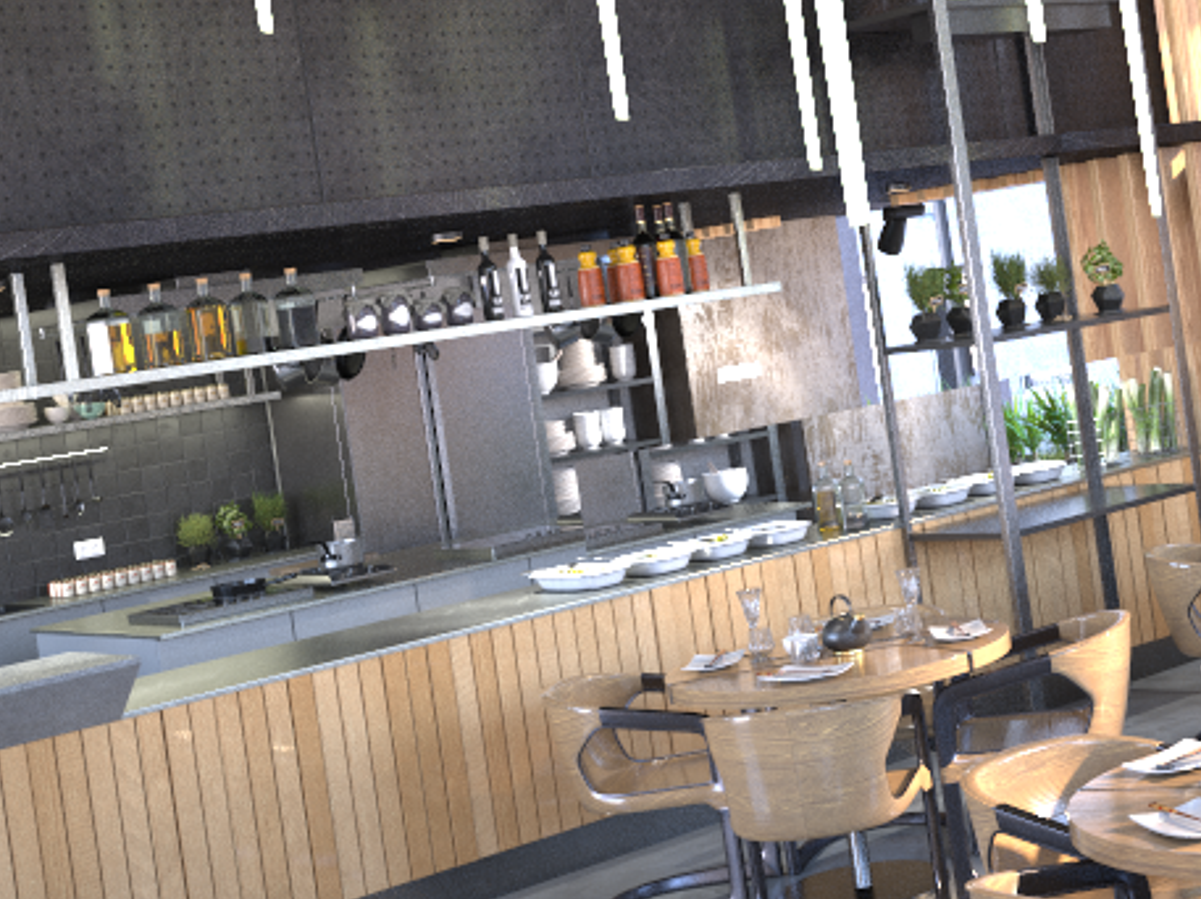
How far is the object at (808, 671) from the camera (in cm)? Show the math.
Opposite edges: (760, 675), (855, 668)
Physical size ≈ 28.4 cm
Apparent size = sqrt((855 - 760)^2 + (675 - 668)^2) = 95 px
Focal length ≈ 2330 px
Depth = focal length * physical size / apparent size = 2330 * 28.4 / 95 = 696.5 cm
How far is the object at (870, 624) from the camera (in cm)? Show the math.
Opposite edges: (786, 632), (898, 625)
Physical size ≈ 37.3 cm
Apparent size = sqrt((898 - 786)^2 + (632 - 625)^2) = 112 px
Depth = focal length * physical size / apparent size = 2330 * 37.3 / 112 = 776.0 cm
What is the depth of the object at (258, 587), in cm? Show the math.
Opposite edges: (210, 592), (294, 581)
Physical size ≈ 36.1 cm
Apparent size = sqrt((294 - 210)^2 + (592 - 581)^2) = 85 px
Depth = focal length * physical size / apparent size = 2330 * 36.1 / 85 = 989.6 cm
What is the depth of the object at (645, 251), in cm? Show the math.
Opposite edges: (636, 204), (654, 298)
Physical size ≈ 37.2 cm
Apparent size = sqrt((654 - 636)^2 + (298 - 204)^2) = 96 px
Depth = focal length * physical size / apparent size = 2330 * 37.2 / 96 = 902.9 cm
